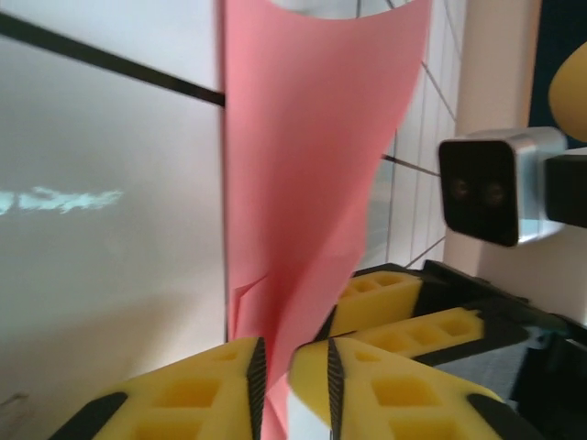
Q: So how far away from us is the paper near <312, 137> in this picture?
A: 5 inches.
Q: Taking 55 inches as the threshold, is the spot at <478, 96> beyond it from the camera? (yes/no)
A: No.
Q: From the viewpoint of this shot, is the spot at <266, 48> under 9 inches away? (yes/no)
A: Yes.
